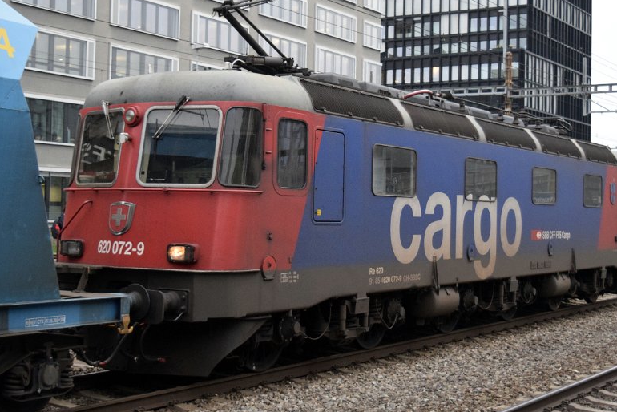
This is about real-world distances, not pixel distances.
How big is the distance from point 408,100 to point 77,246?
17.5ft

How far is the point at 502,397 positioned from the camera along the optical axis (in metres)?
9.27

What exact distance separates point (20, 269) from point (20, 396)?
1.21 metres

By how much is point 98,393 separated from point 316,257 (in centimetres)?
278

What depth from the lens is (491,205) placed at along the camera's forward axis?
45.0 feet

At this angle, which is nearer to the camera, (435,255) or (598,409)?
(598,409)

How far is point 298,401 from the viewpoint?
346 inches

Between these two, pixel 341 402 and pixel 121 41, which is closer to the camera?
pixel 341 402

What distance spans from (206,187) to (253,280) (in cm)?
108

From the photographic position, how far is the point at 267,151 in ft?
30.3

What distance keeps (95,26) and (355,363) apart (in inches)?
1257

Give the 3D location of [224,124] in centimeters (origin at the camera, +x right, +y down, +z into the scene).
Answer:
(-87, -84, 907)

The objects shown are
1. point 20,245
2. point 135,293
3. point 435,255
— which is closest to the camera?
point 20,245

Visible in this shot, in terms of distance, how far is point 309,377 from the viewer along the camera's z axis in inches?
392

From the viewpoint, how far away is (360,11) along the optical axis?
56.1 metres

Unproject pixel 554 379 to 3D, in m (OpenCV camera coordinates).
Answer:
(2.91, 2.04, 10.35)

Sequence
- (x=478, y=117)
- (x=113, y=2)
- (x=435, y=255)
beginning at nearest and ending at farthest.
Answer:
(x=435, y=255) < (x=478, y=117) < (x=113, y=2)

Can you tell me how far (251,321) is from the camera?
29.8 ft

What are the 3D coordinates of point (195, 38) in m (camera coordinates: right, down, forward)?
(-5.74, -8.46, 44.23)

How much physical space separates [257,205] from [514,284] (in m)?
6.77

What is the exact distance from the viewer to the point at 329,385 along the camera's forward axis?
9.59 metres

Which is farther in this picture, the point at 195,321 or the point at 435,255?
the point at 435,255

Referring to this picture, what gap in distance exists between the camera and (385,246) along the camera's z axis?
1116cm
